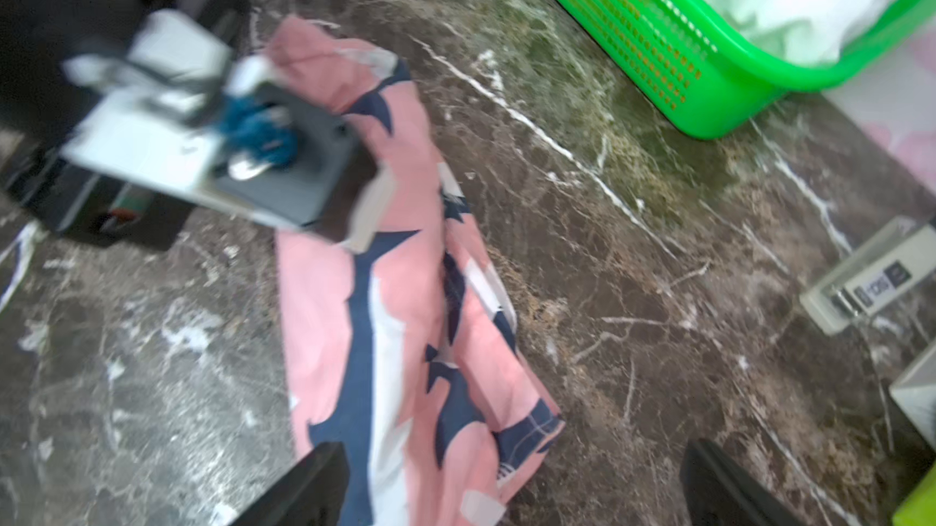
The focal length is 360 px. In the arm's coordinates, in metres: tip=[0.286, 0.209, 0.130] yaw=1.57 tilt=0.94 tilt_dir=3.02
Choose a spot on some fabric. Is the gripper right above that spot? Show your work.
Fabric: pixel (411, 380)
Going straight down, the gripper lands at: (484, 457)
Gap right in the image ≈ -0.034 m
Gap up in the image ≈ 0.028 m
Image right, in the arm's axes = (cos(yaw), sin(yaw)) = (cos(1.57), sin(1.57)) = (0.001, 1.000)
Image up, in the arm's axes = (-sin(yaw), cos(yaw)) = (-1.000, 0.001)
Move = gap right × image right + gap up × image up = -0.034 × (0.001, 1.000) + 0.028 × (-1.000, 0.001) = (-0.028, -0.034) m
Target = tip + move = (0.286, 0.209) + (-0.028, -0.034) = (0.258, 0.175) m
Length of the move = √((-0.028)² + (-0.034)²) = 0.044 m
Lined up (within 0.02 m)? 0.044 ≥ 0.02, so no
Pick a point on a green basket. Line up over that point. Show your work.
Green basket: pixel (704, 75)
Going straight down, the gripper lands at: (484, 457)
Gap right in the image ≈ 0.146 m
Gap up in the image ≈ 0.229 m
Image right, in the arm's axes = (cos(yaw), sin(yaw)) = (cos(1.57), sin(1.57)) = (0.001, 1.000)
Image up, in the arm's axes = (-sin(yaw), cos(yaw)) = (-1.000, 0.001)
Move = gap right × image right + gap up × image up = 0.146 × (0.001, 1.000) + 0.229 × (-1.000, 0.001) = (-0.229, 0.146) m
Target = tip + move = (0.286, 0.209) + (-0.229, 0.146) = (0.057, 0.355) m
Length of the move = √((-0.229)² + 0.146²) = 0.272 m
Lined up to begin with (within 0.02 m)? 0.272 ≥ 0.02, so no
